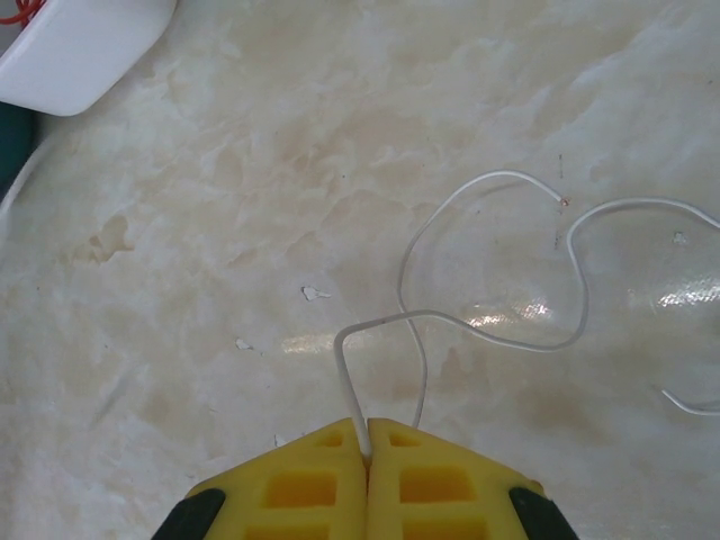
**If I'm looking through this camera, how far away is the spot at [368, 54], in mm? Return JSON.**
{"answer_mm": 212}

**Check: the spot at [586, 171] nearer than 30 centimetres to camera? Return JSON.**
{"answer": true}

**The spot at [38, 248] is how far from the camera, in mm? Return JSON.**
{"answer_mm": 326}

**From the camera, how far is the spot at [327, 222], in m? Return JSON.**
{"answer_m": 0.218}

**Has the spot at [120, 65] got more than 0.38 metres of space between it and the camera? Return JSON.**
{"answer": false}

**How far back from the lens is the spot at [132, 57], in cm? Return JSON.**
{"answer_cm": 26.9}

